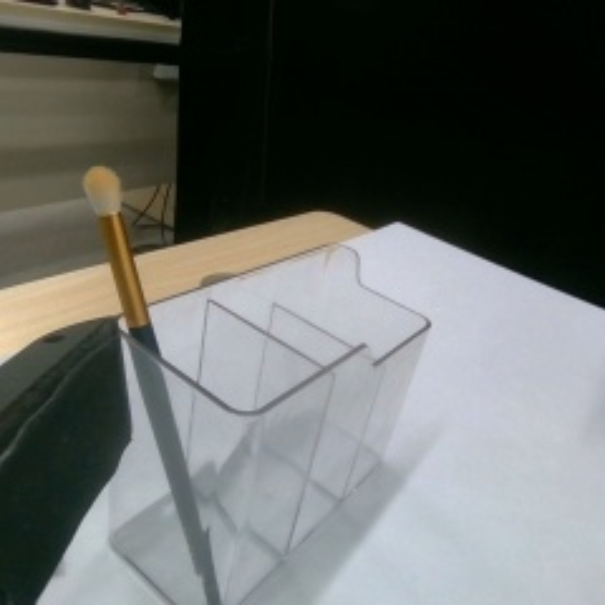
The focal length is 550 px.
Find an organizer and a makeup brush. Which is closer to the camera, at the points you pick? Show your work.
Organizer: pixel (281, 371), depth ~ 19.1 cm
Makeup brush: pixel (102, 182), depth ~ 15.8 cm
Depths: 15.8 < 19.1
Answer: makeup brush
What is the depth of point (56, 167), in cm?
148.6
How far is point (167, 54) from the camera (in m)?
1.141
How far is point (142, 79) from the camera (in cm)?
159.4
